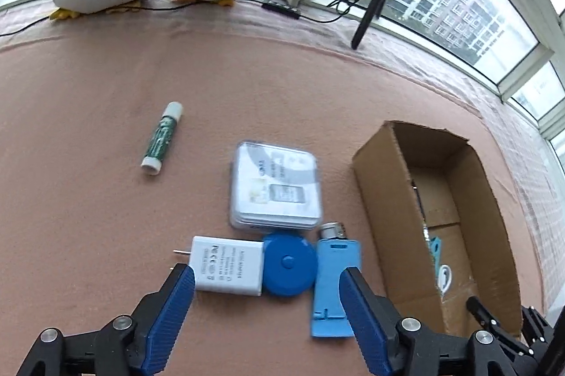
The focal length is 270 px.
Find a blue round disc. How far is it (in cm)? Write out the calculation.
Location: (289, 254)
Endpoints: (289, 296), (291, 234)
Size in pixels = √((291 - 289)² + (296 - 234)²) = 62 px
Physical size ≈ 4.7 cm
Distance from the camera = focal length · physical size / size in pixels = 270 · 4.7 / 62 = 20.5 cm
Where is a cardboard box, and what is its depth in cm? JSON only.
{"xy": [460, 207], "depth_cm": 28.8}
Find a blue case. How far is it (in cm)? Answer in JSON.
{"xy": [335, 254], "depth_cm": 20.7}
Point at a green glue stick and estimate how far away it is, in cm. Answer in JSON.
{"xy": [151, 163], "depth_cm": 19.5}
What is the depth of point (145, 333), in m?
0.067
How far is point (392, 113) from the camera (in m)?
0.345
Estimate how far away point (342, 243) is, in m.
0.210
